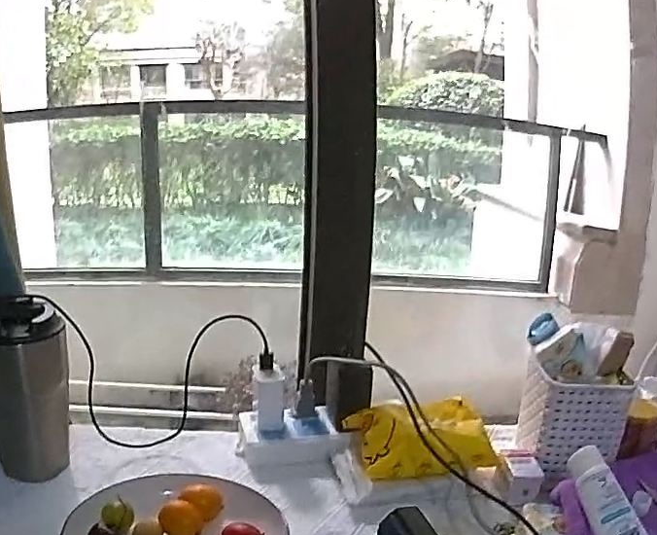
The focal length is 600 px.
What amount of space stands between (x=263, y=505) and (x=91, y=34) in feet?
6.091

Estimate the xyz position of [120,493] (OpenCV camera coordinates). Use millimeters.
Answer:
(-174, 193, 462)

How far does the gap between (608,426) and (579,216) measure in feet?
6.271

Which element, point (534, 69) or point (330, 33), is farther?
point (534, 69)

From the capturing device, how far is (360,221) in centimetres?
65.8

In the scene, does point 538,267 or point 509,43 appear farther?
point 538,267

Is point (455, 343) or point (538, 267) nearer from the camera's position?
point (455, 343)

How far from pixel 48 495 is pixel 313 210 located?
0.405m

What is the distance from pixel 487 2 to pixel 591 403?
77.83 inches

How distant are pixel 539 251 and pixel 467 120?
0.587 meters

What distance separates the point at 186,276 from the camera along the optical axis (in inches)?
83.41

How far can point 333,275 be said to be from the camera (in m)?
0.668

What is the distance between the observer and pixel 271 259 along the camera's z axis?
2.172 m

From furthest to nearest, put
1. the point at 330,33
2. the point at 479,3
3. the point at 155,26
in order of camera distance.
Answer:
the point at 479,3 > the point at 155,26 > the point at 330,33

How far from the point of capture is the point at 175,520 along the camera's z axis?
16.80 inches

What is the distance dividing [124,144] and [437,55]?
3.905 feet

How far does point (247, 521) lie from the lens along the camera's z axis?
461 millimetres

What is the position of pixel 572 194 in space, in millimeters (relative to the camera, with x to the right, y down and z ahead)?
(1016, -319, 2312)

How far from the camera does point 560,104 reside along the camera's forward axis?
2.159m

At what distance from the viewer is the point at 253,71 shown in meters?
1.959

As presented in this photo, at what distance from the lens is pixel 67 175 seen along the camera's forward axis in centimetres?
198.7

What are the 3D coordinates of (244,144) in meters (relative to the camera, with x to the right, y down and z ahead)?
(-0.282, -0.435, 2.068)

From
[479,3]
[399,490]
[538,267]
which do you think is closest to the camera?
[399,490]
